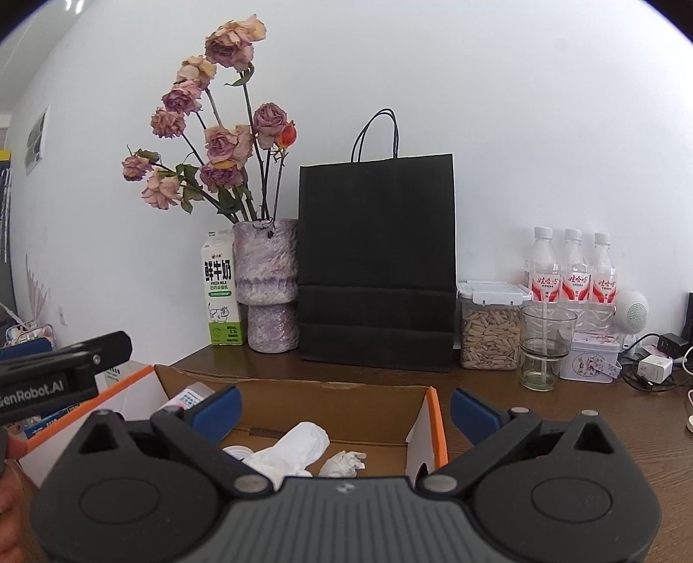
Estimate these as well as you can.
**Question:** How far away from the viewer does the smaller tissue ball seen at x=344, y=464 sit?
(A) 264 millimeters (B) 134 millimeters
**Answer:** A

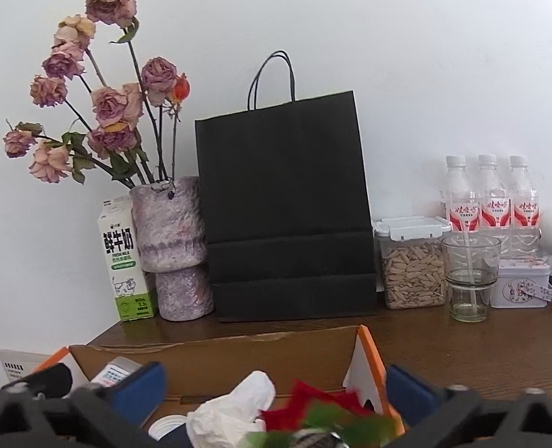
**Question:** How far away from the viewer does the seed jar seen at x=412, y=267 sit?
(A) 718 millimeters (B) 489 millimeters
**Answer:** B

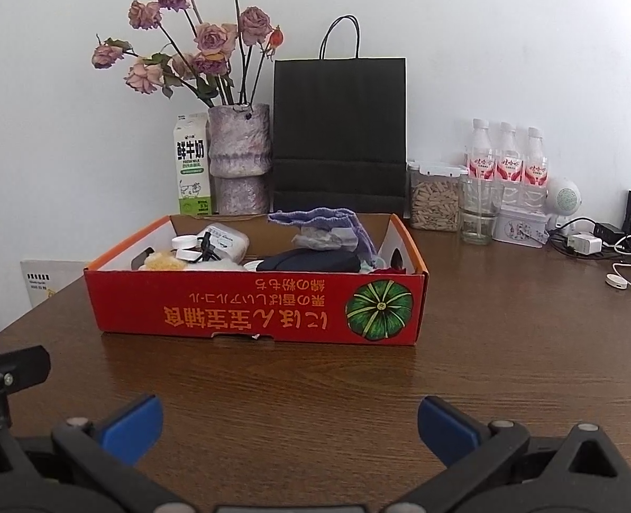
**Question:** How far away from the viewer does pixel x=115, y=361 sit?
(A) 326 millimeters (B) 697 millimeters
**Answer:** A

